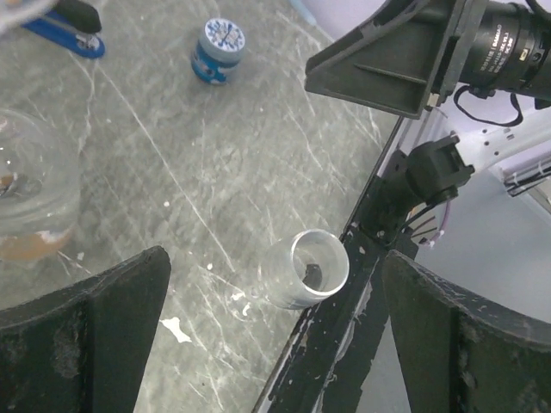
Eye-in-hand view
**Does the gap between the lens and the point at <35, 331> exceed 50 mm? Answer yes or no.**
yes

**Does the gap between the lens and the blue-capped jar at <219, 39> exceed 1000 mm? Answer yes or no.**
no

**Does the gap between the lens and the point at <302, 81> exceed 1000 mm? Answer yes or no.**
no

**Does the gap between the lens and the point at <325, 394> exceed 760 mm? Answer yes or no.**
no

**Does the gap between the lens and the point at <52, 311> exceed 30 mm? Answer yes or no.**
yes

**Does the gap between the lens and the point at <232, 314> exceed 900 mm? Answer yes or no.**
no

